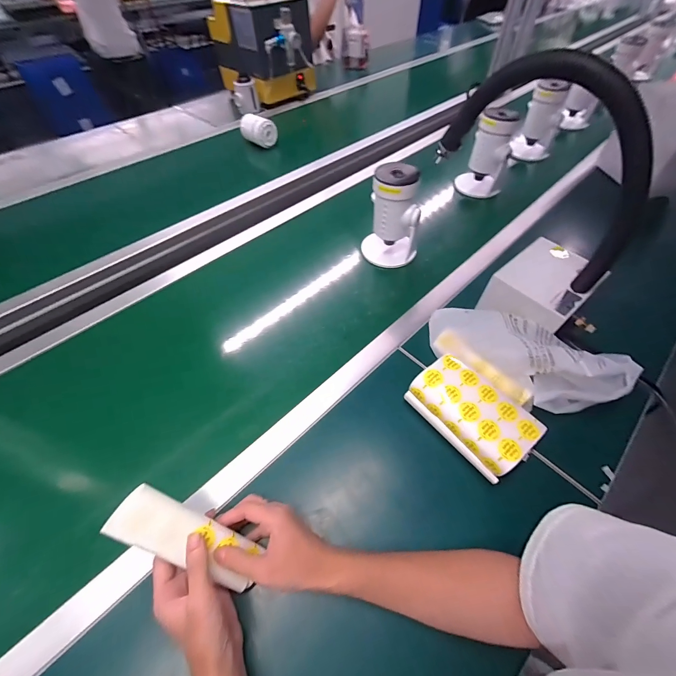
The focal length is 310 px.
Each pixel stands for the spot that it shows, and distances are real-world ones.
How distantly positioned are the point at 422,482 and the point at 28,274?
3.909 feet

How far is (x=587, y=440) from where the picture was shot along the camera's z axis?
441 millimetres

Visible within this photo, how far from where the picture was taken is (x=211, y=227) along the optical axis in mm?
832

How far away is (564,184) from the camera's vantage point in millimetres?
765

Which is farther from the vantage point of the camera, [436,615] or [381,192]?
[381,192]

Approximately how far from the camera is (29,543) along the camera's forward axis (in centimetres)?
103.4

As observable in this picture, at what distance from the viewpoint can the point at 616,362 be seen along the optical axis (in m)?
0.453

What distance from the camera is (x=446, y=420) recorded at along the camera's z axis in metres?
0.433

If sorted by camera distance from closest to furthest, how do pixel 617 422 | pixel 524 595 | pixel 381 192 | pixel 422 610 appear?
pixel 524 595 < pixel 422 610 < pixel 617 422 < pixel 381 192

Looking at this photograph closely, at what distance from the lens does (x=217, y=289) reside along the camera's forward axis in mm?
1323

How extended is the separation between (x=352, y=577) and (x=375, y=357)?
31.4cm

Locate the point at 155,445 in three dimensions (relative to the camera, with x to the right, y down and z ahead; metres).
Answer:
(-0.725, 0.428, 1.241)

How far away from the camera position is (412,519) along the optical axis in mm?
431

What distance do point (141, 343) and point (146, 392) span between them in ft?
0.644

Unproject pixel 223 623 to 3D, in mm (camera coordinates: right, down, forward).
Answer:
(-110, 274, 302)

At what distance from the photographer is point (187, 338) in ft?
4.361

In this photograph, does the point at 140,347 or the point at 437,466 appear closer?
the point at 437,466

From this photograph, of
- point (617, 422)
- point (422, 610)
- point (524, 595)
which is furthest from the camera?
point (617, 422)

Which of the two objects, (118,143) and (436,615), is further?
(118,143)

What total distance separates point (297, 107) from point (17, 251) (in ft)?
3.431

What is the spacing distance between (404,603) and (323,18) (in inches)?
75.09

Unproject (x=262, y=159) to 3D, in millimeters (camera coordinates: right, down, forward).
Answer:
(-258, -612, 1058)

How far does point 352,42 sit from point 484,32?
957mm
